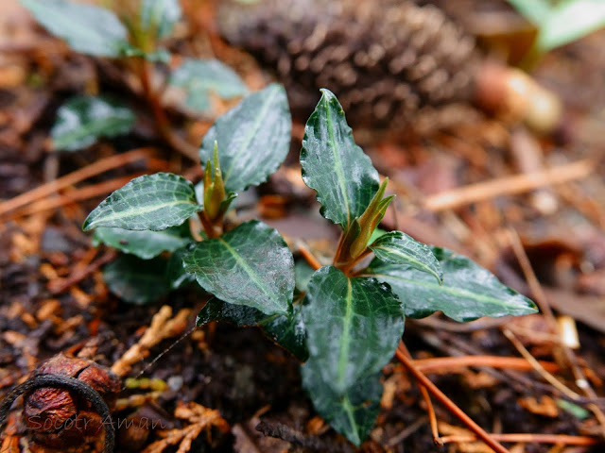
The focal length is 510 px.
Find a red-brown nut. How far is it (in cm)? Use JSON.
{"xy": [68, 406], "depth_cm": 6.4}
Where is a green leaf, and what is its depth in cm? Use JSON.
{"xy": [455, 290], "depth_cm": 7.2}
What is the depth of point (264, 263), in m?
0.067
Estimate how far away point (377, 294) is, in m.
0.067
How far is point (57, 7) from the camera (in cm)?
10.0
